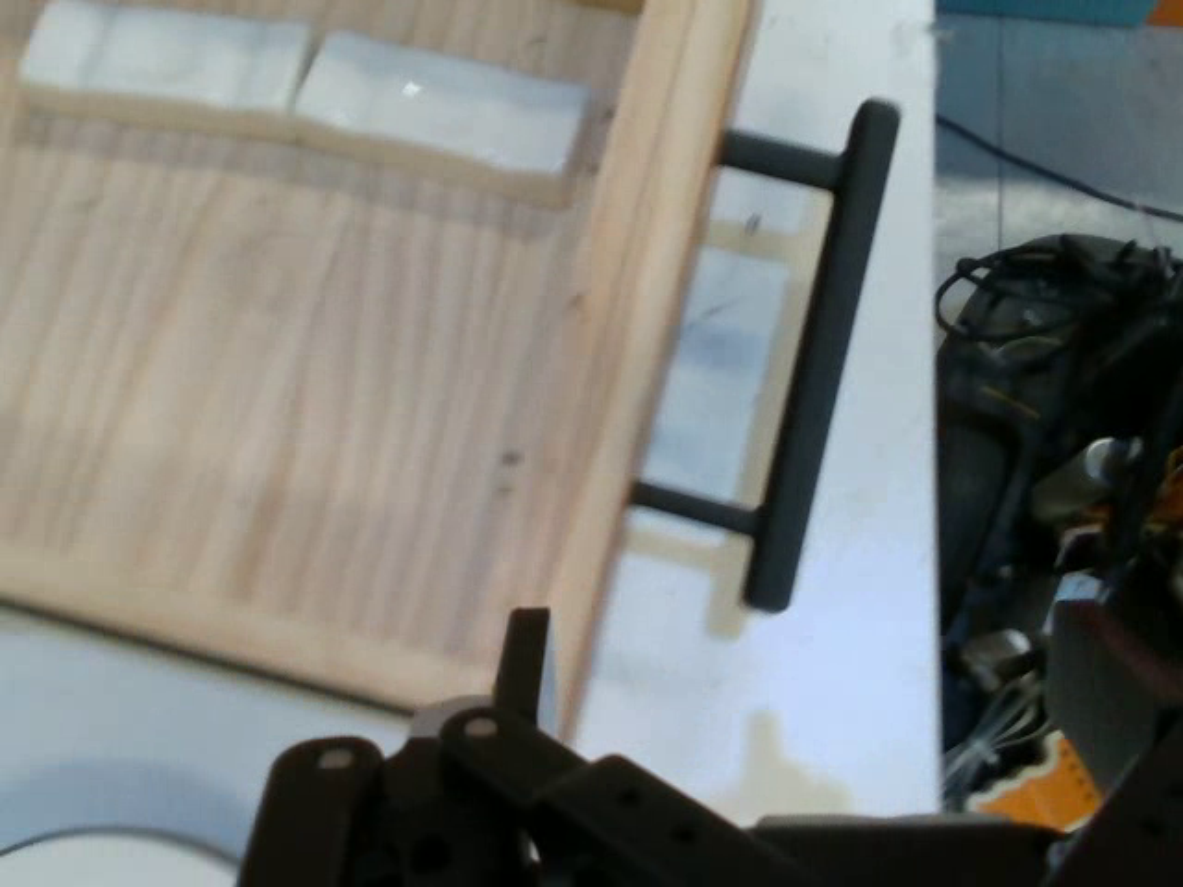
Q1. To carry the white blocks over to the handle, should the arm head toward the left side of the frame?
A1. no

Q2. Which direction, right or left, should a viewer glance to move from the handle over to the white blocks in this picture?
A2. left

